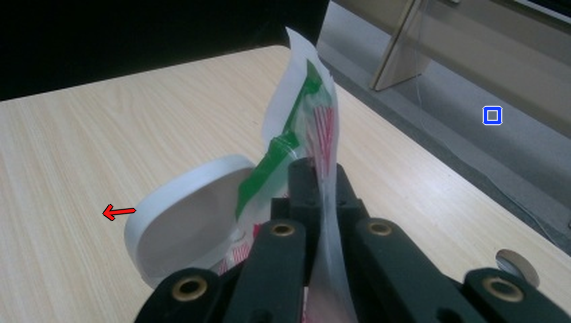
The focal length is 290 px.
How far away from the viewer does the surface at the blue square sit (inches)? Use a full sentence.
The range from the camera to the surface at the blue square is 78.2 inches.
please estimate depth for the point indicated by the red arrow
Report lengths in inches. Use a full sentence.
From the lens, the point indicated by the red arrow is about 11.7 inches away.
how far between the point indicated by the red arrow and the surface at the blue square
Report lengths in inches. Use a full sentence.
The direct distance between the point indicated by the red arrow and the surface at the blue square works out to 92.7 inches.
